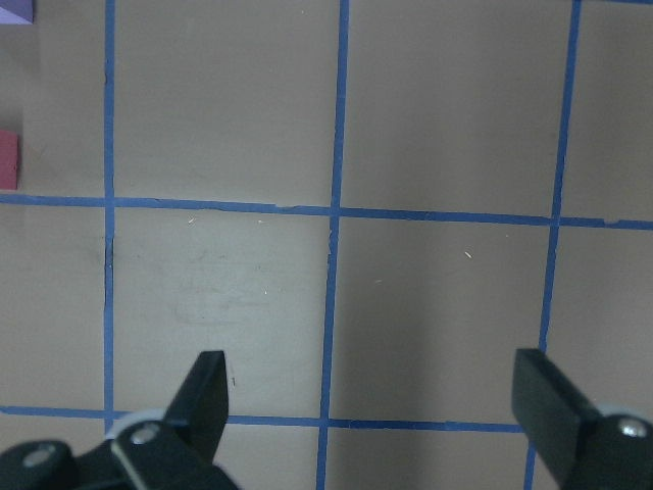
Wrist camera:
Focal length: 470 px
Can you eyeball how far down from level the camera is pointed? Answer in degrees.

86°

